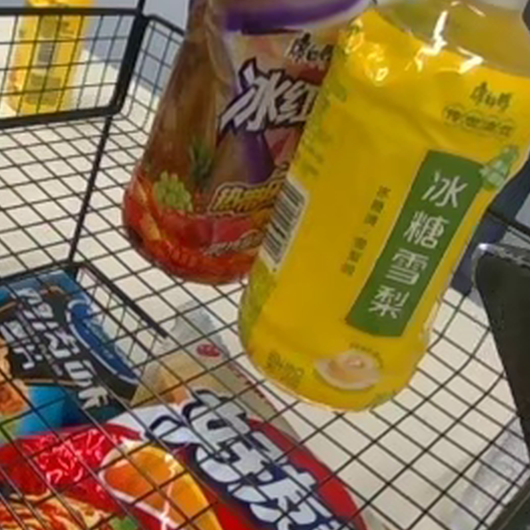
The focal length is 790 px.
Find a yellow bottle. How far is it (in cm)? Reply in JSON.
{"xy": [434, 107], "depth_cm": 19.6}
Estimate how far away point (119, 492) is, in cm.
27.3
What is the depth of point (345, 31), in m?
0.226
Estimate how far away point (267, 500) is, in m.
0.281
